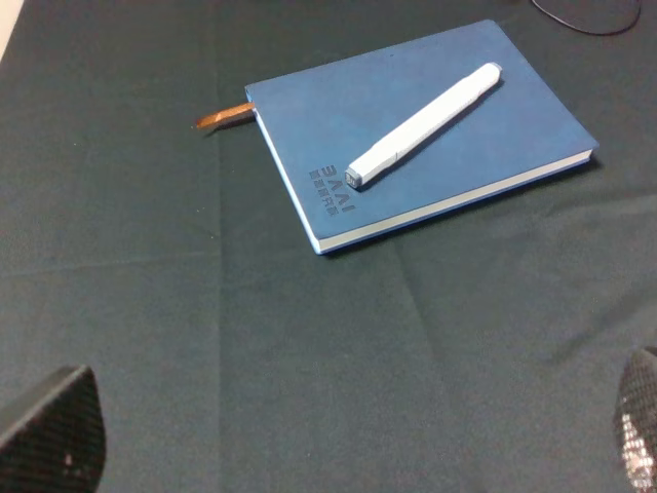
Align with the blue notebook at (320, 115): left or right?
left
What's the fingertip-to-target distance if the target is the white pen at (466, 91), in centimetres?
around 36 cm
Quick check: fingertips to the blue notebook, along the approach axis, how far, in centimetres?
around 34 cm
